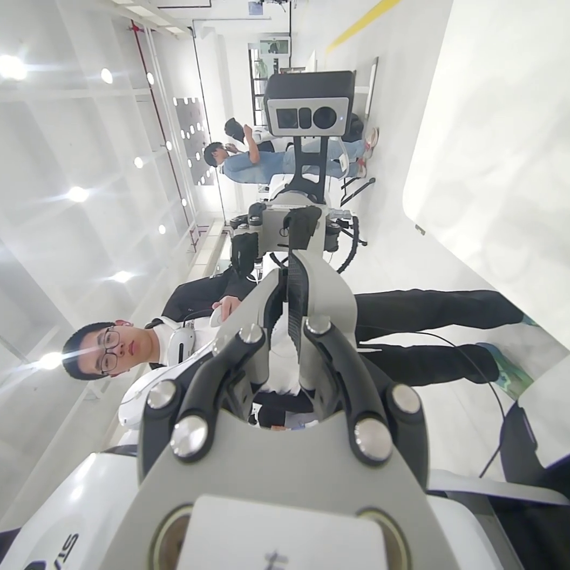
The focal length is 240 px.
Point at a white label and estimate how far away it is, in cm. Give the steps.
Location: (230, 533)
Edges: (187, 532), (381, 532)
Span in the image = 381 − 187 = 194 px
Real span ≈ 3.6 cm
Distance = focal length × real span ÷ span in the image = 240 × 3.6 ÷ 194 = 4.5 cm
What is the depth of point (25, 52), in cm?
329.9
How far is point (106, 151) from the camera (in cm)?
449.0
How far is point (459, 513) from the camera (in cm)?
32.0
